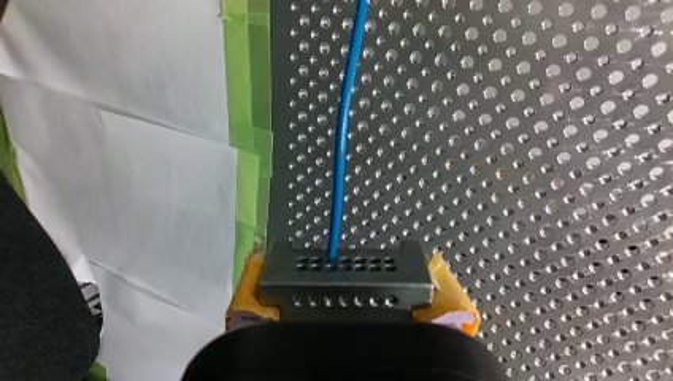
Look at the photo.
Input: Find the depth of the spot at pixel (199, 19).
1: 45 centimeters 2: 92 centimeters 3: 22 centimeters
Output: 1
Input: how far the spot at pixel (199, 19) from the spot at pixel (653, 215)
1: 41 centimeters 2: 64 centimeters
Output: 1
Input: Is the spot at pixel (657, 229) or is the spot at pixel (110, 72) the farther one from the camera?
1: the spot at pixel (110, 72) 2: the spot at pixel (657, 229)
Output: 1
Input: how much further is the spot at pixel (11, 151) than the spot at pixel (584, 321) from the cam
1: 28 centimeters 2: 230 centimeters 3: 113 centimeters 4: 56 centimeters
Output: 1
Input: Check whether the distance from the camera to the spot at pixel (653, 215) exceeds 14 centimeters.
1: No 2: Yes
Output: 2
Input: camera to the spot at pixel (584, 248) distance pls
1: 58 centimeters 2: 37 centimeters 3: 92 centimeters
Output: 2
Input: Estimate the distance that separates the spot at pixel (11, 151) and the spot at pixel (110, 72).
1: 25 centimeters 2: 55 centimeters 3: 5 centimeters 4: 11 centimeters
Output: 1
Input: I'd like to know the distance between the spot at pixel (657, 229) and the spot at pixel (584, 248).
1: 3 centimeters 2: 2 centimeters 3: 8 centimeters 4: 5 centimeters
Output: 4
